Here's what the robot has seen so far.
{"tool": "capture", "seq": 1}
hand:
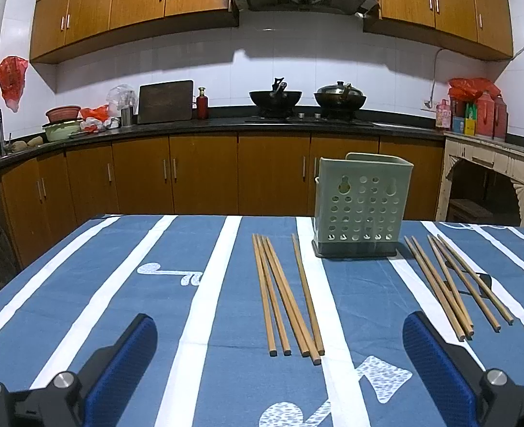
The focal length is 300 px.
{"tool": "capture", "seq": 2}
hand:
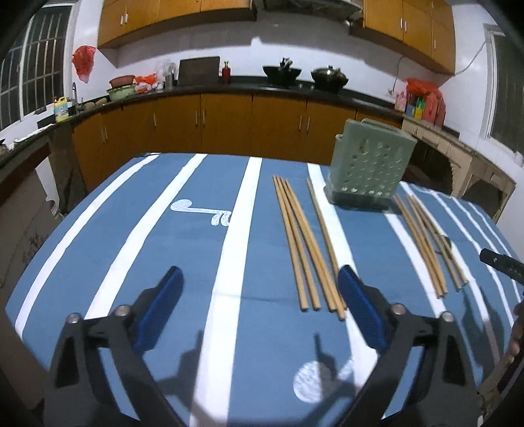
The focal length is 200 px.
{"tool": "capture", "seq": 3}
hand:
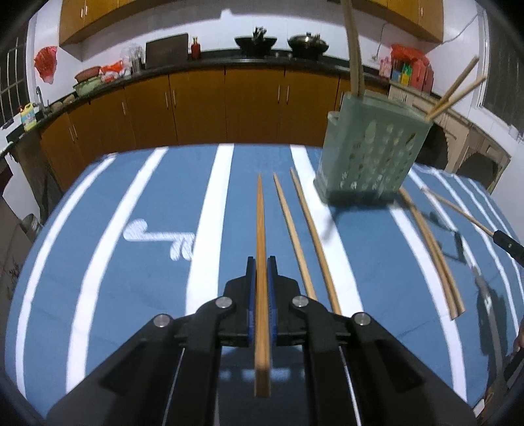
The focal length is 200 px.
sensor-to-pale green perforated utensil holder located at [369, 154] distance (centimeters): 20
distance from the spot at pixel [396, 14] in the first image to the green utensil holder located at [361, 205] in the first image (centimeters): 174
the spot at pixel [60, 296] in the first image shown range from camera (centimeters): 31
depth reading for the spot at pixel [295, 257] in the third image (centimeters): 20
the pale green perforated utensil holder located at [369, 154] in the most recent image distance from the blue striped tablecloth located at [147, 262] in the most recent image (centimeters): 27
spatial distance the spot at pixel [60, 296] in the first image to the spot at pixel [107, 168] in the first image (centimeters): 152
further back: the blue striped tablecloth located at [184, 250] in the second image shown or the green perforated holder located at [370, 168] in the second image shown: green perforated holder
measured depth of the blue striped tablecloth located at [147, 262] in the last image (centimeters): 18
